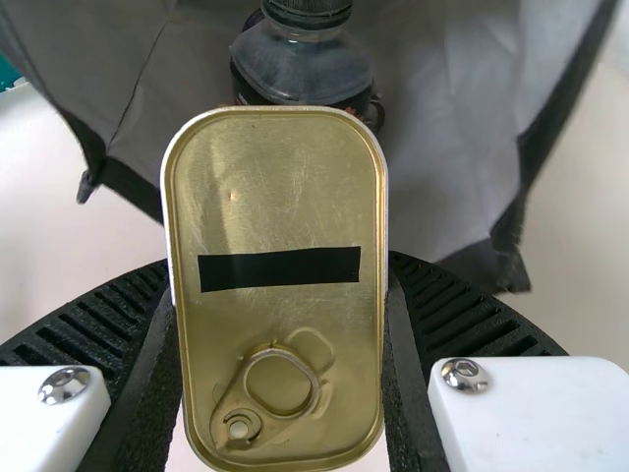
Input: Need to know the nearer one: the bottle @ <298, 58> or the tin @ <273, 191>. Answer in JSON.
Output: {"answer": "tin"}
